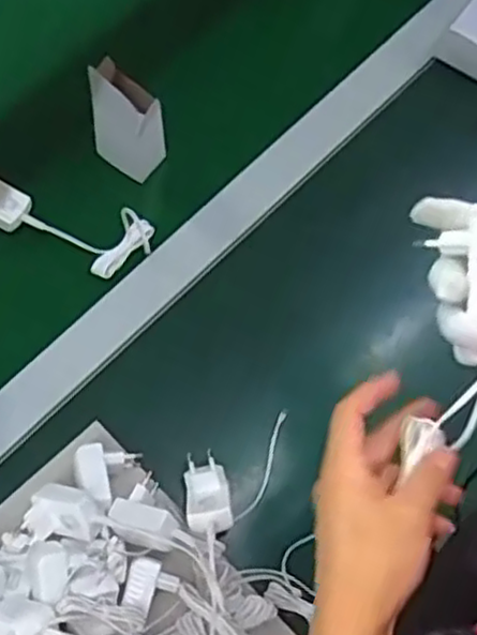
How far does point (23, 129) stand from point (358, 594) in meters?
0.67

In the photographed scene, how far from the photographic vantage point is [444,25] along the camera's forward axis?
894 millimetres

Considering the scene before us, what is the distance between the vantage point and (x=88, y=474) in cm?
64.0

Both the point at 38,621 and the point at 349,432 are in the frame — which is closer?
the point at 349,432

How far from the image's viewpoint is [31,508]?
612mm

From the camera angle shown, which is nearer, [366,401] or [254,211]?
[366,401]

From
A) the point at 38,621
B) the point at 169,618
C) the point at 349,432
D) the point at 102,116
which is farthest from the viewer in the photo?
the point at 102,116

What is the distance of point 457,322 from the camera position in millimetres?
443

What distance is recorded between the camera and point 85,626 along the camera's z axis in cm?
58.3

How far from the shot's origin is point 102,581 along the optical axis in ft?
1.92

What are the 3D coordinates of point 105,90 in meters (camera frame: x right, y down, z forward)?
(-0.126, -0.211, 0.704)

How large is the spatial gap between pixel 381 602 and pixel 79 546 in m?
0.31

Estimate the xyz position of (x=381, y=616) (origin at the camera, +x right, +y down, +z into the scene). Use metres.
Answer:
(0.074, 0.157, 0.393)

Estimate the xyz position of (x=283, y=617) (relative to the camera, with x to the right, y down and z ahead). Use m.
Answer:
(0.038, 0.262, 0.644)

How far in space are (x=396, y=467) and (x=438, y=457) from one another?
3.2 centimetres

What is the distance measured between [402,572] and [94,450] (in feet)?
1.10

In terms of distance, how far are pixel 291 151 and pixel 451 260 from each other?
0.41 meters

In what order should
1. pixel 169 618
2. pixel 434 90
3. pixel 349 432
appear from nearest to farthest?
pixel 349 432 → pixel 169 618 → pixel 434 90

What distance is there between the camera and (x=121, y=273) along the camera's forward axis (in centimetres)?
76.2

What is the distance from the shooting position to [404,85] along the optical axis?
87.3cm

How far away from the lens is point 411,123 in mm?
883

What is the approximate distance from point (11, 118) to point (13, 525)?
1.581 feet
